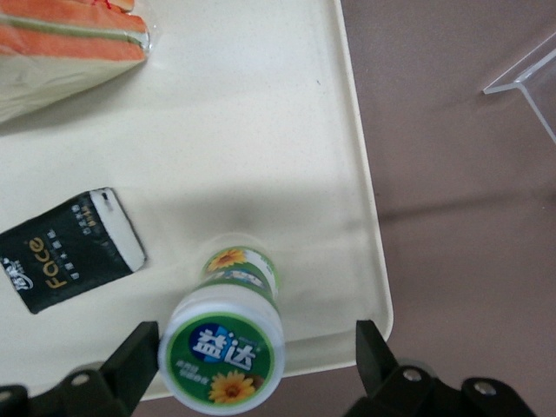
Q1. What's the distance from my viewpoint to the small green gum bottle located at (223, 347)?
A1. 0.135m.

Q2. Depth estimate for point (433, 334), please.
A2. 0.228m.

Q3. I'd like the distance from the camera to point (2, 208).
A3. 0.218m.

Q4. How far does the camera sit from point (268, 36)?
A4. 0.194m.

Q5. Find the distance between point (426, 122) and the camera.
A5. 0.202m.

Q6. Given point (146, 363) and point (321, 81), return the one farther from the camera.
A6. Point (321, 81).

